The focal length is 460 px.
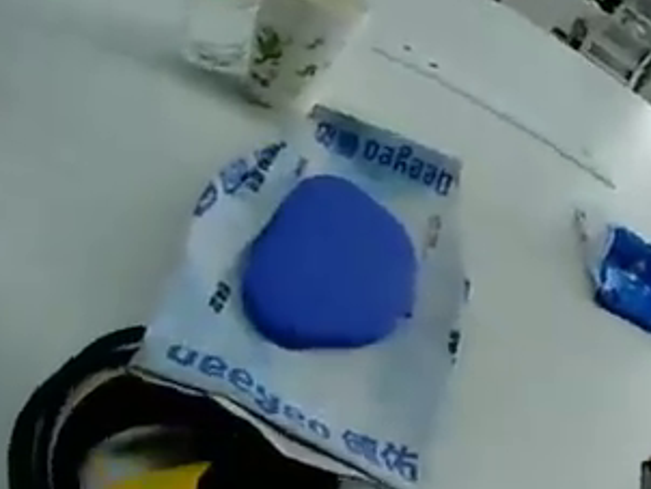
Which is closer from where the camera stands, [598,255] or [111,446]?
[111,446]

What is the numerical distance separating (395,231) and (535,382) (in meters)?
0.110

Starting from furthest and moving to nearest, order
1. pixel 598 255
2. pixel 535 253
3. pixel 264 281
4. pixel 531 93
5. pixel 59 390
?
pixel 531 93, pixel 598 255, pixel 535 253, pixel 264 281, pixel 59 390

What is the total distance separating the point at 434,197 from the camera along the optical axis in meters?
0.264

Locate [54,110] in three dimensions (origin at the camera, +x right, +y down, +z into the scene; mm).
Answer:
(-171, -81, 236)

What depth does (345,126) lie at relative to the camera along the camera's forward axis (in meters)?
0.271

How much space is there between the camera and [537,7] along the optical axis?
2549 mm

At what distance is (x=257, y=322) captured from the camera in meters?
0.167

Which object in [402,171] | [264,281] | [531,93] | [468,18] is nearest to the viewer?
[264,281]

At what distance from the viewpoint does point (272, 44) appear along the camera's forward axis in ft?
0.852

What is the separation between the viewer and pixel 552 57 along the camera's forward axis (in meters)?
0.688

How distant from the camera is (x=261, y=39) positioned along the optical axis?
0.263 m

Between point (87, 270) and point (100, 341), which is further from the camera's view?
point (87, 270)

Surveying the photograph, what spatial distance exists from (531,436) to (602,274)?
15.1 centimetres

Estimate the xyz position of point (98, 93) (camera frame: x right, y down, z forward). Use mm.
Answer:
(-151, -95, 257)

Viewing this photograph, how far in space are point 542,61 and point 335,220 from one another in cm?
59.7

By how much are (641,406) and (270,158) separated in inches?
10.60

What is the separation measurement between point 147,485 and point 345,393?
0.284 feet

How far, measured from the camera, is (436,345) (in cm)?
18.6

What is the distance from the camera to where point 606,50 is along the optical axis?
2.536 meters

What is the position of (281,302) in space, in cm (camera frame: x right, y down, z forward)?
(-1.7, 2.2, 17.4)

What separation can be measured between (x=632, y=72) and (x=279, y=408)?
11.425 feet

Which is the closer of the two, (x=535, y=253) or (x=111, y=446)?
(x=111, y=446)
